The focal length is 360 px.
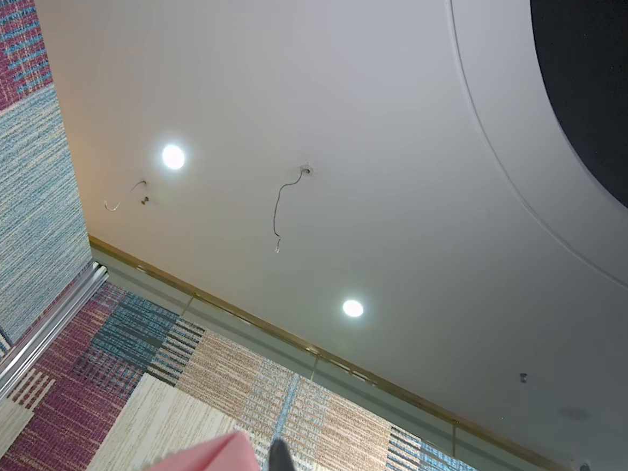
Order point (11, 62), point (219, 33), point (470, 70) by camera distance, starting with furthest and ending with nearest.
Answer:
point (219, 33) → point (470, 70) → point (11, 62)

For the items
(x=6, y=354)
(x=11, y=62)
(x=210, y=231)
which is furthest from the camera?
(x=210, y=231)

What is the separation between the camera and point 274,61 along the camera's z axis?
4.935ft

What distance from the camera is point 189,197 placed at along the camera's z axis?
214.5 cm

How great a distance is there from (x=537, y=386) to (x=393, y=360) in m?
0.82

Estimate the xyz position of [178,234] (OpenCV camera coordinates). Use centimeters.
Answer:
(-96.3, -0.4, 241.4)

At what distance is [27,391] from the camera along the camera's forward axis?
1.891 feet

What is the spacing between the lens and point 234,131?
1.76 m

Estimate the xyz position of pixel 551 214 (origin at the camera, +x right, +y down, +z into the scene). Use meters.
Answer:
(0.936, -0.075, 1.619)

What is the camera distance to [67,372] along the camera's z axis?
0.62m

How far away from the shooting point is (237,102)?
1.66 m

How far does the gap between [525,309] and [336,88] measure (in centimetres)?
140.1

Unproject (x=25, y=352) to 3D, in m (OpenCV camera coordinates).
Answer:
(-0.542, 0.206, 0.592)

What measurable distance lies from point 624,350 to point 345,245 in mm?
1400

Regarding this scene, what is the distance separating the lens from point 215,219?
219.8 centimetres

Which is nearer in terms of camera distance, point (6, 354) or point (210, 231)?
point (6, 354)

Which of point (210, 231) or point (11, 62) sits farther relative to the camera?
point (210, 231)

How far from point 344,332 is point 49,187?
2.25 meters

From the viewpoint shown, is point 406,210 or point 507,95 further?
point 406,210

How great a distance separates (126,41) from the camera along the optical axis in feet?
5.29

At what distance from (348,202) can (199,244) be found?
1.14 m

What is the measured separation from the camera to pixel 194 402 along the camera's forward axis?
0.65 metres

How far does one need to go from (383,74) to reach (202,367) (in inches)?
47.18
